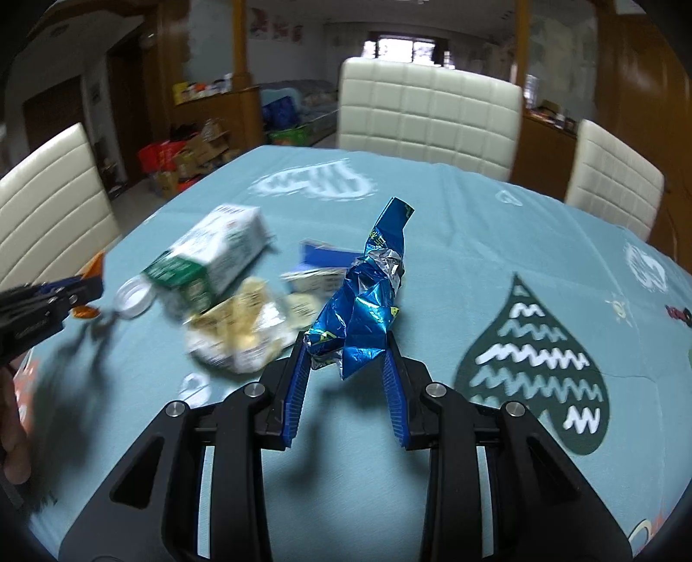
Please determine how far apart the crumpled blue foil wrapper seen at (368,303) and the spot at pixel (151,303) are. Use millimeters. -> 190 millimeters.
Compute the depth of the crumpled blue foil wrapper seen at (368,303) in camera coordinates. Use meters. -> 0.107 meters.
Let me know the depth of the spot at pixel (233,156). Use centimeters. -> 193.1 centimeters.
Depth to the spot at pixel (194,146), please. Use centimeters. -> 175.3 centimeters.
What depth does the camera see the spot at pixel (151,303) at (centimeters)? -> 18.3 centimeters.
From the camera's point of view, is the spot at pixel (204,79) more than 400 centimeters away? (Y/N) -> N.
